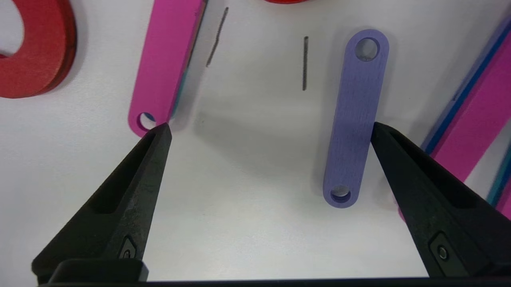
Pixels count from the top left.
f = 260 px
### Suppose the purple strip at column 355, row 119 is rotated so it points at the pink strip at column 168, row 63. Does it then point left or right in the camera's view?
left

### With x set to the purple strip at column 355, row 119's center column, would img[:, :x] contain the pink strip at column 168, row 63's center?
yes

